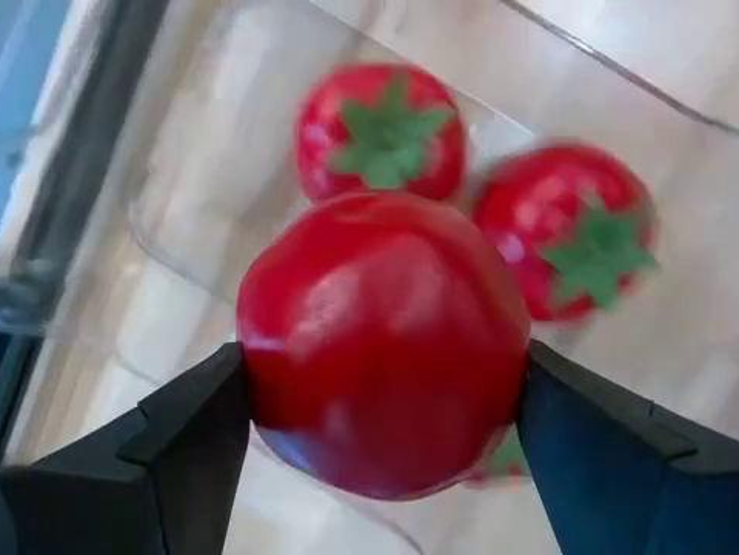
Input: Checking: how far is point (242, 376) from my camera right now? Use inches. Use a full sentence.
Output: Looking through the camera, point (242, 376) is about 3.7 inches away.
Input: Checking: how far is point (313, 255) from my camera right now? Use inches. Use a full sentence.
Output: Looking through the camera, point (313, 255) is about 3.7 inches away.
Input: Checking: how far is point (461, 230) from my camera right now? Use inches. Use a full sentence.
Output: Looking through the camera, point (461, 230) is about 3.9 inches away.
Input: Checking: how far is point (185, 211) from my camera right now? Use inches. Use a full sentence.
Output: Looking through the camera, point (185, 211) is about 9.4 inches away.
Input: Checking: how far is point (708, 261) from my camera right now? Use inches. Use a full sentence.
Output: Looking through the camera, point (708, 261) is about 9.1 inches away.
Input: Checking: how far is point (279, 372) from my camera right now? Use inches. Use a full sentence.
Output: Looking through the camera, point (279, 372) is about 3.6 inches away.
